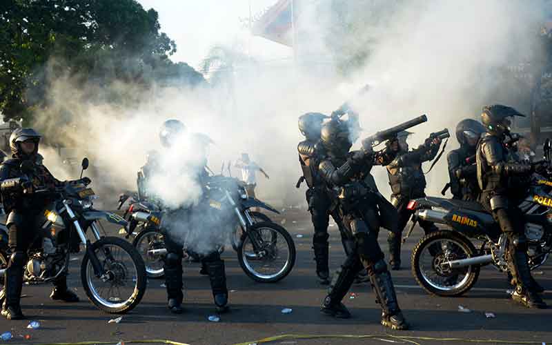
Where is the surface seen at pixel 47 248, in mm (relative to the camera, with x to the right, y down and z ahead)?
(-2262, 750, 6324)

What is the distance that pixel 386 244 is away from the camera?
10.1 m

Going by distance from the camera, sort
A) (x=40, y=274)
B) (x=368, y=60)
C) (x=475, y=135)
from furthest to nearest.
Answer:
(x=368, y=60)
(x=475, y=135)
(x=40, y=274)

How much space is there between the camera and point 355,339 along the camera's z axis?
17.0ft

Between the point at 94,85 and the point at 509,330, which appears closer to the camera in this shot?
the point at 509,330

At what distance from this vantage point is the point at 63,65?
67.9ft

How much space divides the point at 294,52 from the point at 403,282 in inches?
447

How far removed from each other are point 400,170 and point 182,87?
5.80 m

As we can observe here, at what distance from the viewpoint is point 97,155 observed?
16906 millimetres

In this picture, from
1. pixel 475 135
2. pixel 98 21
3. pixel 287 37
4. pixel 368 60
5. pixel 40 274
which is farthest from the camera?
pixel 98 21

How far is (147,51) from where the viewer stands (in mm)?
23859

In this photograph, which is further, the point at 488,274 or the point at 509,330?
the point at 488,274

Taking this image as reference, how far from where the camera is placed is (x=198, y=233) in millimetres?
6434

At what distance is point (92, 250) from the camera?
617 cm

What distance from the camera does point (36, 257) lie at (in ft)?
20.7

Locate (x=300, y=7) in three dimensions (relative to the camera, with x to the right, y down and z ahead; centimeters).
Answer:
(67, -450, 1744)

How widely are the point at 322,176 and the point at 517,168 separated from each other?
1784mm

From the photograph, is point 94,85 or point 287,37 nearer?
point 94,85

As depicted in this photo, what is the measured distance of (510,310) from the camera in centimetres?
596

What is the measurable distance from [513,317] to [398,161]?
9.33ft

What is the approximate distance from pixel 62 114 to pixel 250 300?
14.1m

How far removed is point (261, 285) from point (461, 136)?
294cm

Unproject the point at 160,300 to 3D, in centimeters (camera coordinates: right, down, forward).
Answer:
(-124, 137, 682)
